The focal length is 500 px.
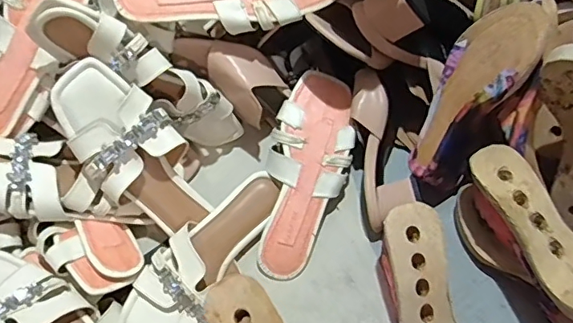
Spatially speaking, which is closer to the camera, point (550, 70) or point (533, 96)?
point (550, 70)

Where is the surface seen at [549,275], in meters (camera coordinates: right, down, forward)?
(0.262, 0.113, 0.480)

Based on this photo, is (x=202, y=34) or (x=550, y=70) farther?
(x=202, y=34)

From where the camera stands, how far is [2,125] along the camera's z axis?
580 mm

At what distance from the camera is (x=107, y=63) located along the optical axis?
533mm

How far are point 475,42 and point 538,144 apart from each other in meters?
0.18

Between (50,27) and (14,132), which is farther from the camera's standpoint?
(14,132)

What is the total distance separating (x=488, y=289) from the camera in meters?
0.56

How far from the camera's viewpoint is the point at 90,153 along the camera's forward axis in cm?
53.4

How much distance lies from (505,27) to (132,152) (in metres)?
0.41

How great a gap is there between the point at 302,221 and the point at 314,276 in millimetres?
66

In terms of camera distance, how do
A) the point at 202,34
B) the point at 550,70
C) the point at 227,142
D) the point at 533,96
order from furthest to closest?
the point at 227,142 → the point at 202,34 → the point at 533,96 → the point at 550,70

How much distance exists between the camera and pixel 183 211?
1.920ft

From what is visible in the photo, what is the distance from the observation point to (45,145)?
572mm

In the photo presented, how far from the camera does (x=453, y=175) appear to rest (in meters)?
0.61

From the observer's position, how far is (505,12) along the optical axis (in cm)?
51.3

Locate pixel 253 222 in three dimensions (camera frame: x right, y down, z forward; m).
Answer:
(-0.039, 0.074, 0.607)

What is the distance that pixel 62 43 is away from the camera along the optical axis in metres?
0.52

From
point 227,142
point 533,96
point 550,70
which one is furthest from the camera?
point 227,142

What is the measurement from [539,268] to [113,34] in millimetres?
488

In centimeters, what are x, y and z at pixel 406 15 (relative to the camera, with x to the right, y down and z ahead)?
(12.4, -14.9, 52.1)

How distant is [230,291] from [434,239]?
0.22m

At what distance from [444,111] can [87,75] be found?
1.229 ft
